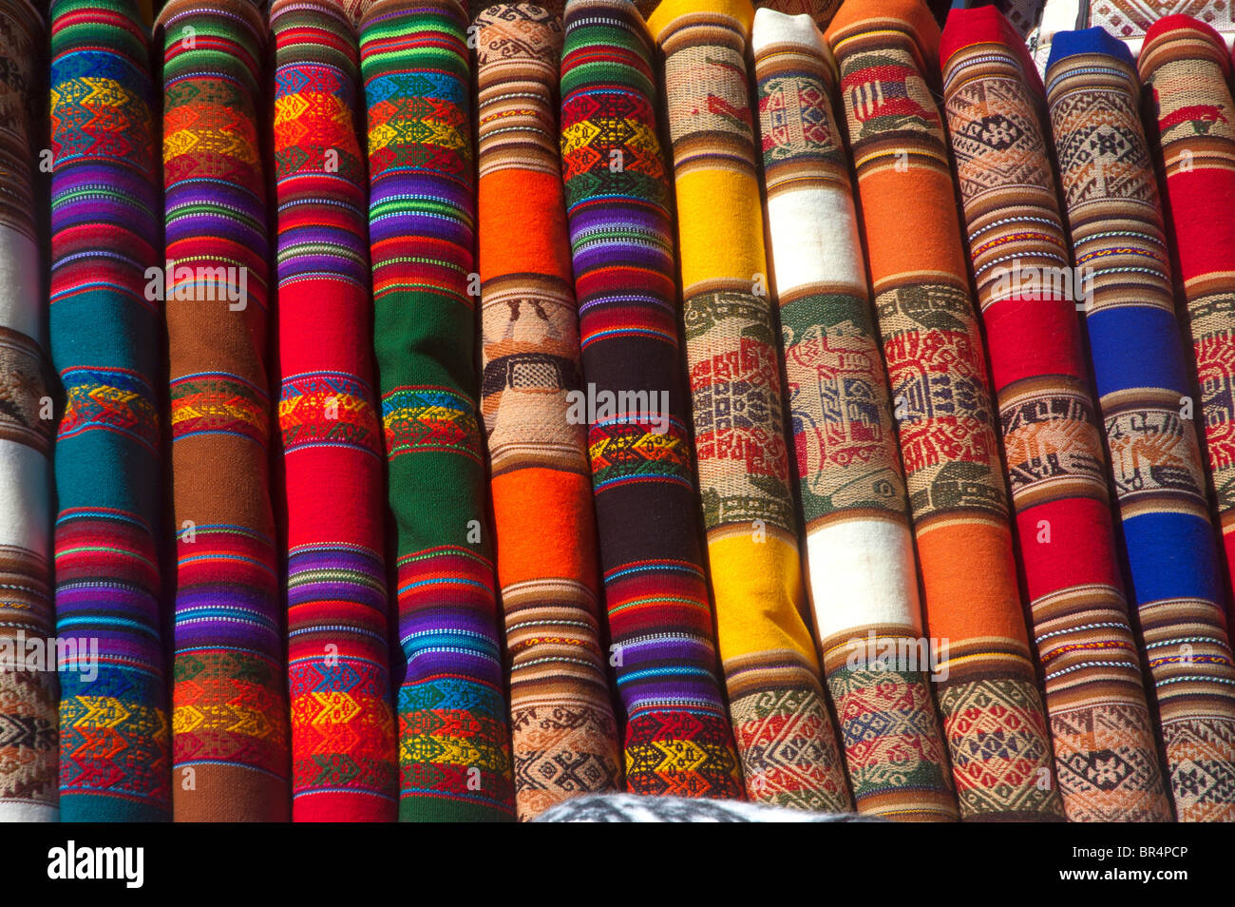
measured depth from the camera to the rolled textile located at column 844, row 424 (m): 1.69
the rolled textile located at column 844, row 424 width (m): 0.08
